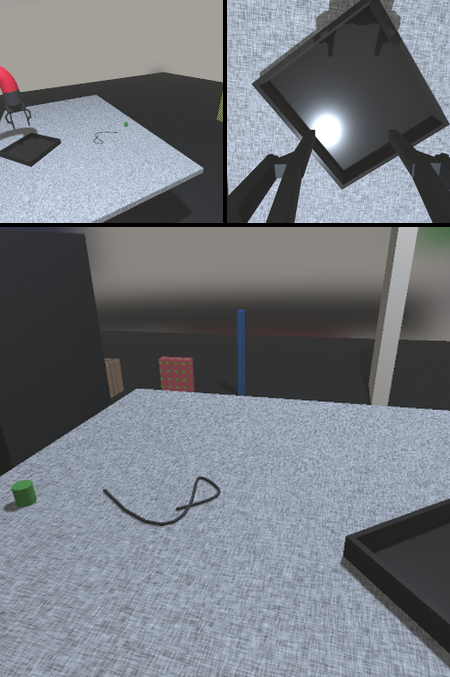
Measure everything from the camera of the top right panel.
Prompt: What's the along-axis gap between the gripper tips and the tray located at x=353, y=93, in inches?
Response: Approx. 5.7 in.

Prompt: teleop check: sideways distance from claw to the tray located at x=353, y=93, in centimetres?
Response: About 1.3 cm right.

